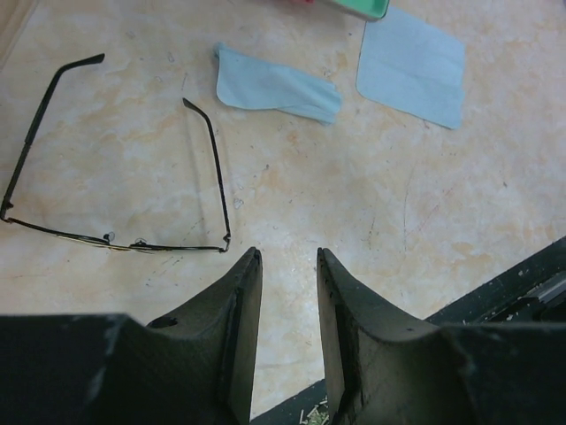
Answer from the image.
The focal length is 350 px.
closer to camera (pixel (49, 220) vs pixel (426, 25))	Pixel (49, 220)
range delta pixel (546, 310) minus pixel (102, 220)	11 cm
pixel (485, 219) observed depth	38 cm
estimated 3D distance, pixel (485, 219) to pixel (546, 310)	12 cm
distance from camera to pixel (68, 57)	28 cm
